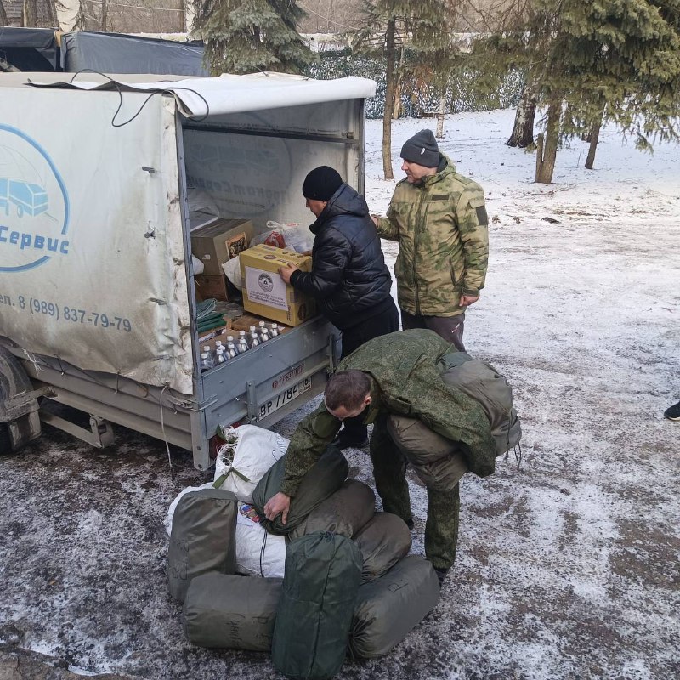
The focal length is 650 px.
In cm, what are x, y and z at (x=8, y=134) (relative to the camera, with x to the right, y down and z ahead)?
(-194, -120, 378)

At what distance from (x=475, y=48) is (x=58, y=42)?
8.56m

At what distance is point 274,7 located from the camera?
14.2 meters

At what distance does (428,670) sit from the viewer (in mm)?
2957

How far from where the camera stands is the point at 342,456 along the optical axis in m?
3.59

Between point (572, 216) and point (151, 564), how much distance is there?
1055cm

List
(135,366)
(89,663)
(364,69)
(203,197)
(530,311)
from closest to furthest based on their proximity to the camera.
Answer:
(89,663) → (135,366) → (203,197) → (530,311) → (364,69)

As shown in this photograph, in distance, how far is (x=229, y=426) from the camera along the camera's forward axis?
3.87 meters

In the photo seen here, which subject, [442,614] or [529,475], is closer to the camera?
[442,614]

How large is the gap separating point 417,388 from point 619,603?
1594 millimetres

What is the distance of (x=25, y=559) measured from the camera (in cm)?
363

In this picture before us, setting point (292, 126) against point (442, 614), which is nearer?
point (442, 614)

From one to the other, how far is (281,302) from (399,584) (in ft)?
6.89

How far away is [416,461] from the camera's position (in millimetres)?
3094

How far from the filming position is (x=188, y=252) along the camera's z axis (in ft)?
11.0

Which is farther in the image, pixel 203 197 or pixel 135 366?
pixel 203 197

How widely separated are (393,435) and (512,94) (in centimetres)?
2564

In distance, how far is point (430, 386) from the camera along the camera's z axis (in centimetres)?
304

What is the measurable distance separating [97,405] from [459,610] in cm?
255

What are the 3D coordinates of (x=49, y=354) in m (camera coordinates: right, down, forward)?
(-1.82, 0.09, 4.05)

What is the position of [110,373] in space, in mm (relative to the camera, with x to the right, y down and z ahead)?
(-1386, 202, 3898)

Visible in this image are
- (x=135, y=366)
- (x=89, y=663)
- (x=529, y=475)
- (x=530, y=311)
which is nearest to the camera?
(x=89, y=663)

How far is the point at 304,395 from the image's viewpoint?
4.65 meters
